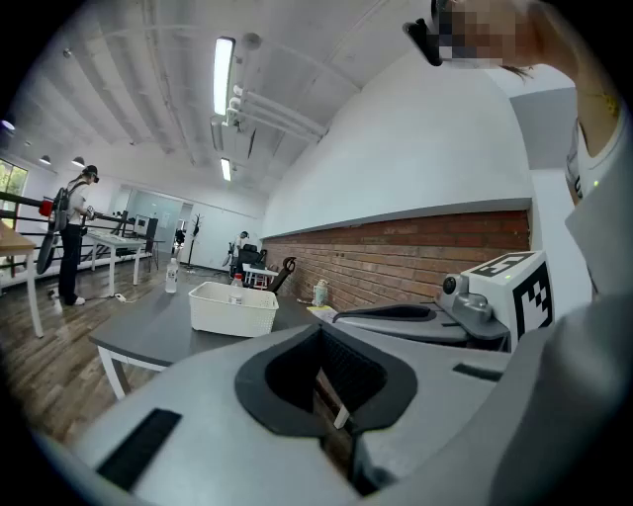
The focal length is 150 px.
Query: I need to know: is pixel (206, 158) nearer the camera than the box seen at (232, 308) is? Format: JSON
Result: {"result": false}
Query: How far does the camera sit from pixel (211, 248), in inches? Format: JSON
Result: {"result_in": 173}
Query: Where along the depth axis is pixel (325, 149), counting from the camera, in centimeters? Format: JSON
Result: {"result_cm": 161}
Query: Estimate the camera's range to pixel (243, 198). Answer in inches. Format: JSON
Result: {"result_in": 190}
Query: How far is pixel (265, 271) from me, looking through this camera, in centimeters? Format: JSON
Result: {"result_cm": 245}
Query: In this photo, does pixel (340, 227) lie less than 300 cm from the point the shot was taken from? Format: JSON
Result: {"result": true}
